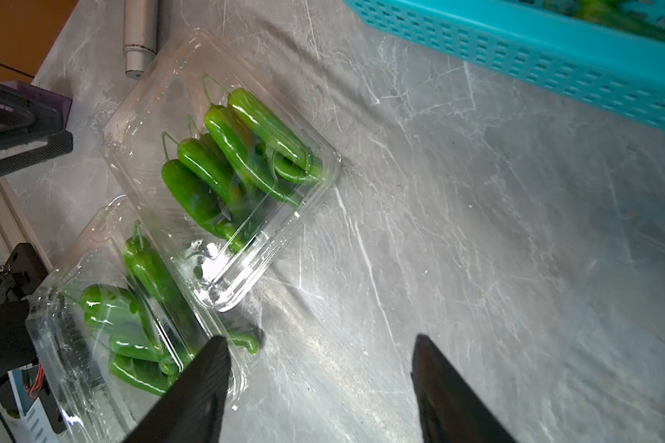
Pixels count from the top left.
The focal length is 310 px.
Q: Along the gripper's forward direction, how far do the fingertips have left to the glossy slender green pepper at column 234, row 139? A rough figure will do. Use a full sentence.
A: The forward offset of the glossy slender green pepper at column 234, row 139 from the gripper's fingertips along the gripper's pointing direction is 16 centimeters.
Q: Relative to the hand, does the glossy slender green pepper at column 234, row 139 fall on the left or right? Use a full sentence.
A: Relative to my fingers, the glossy slender green pepper at column 234, row 139 is on my left.
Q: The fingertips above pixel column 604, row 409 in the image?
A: Yes.
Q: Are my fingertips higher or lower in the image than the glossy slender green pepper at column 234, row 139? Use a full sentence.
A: The fingertips are lower in the image.
